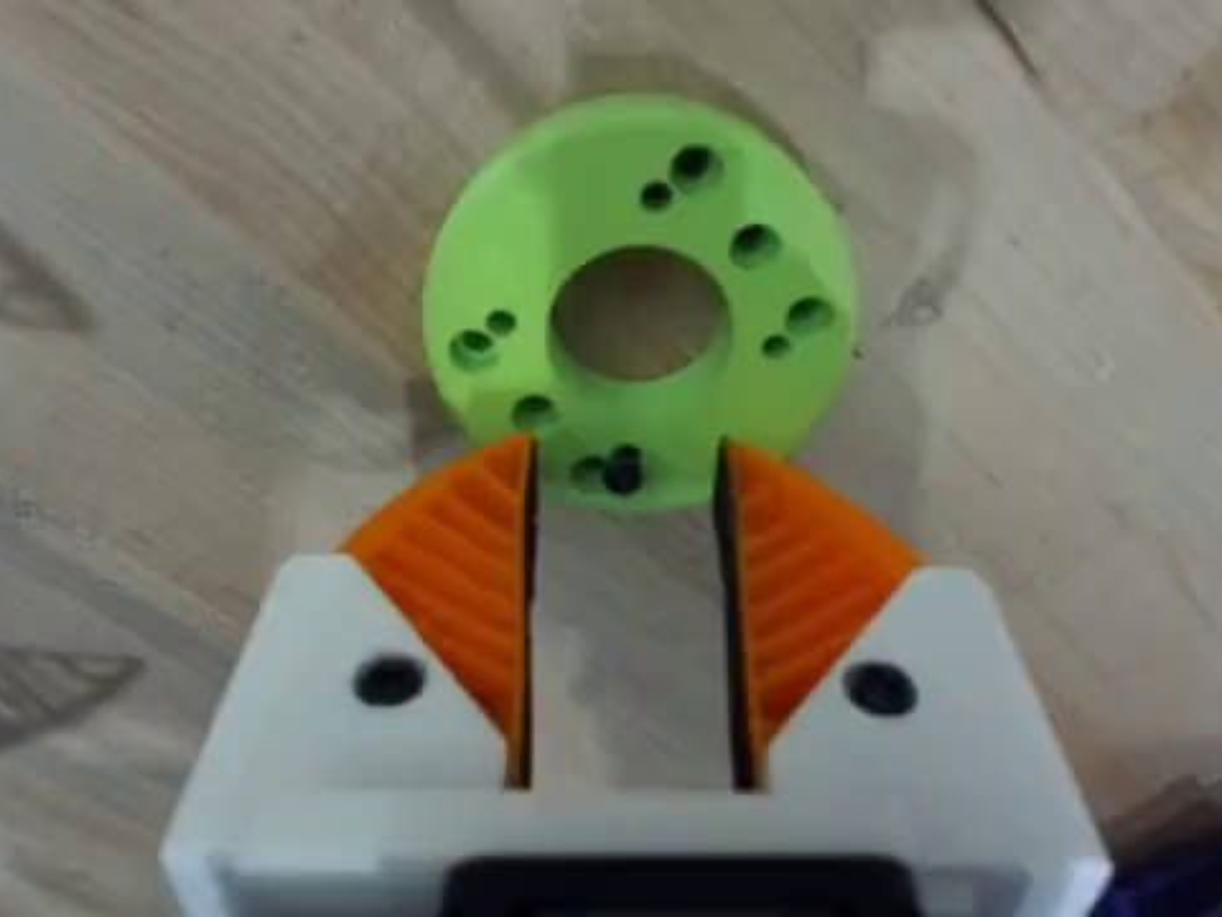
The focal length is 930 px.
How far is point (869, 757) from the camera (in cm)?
8.7
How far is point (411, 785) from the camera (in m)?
0.09
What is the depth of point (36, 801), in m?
0.28
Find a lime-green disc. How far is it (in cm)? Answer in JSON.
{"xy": [637, 169], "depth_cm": 17.3}
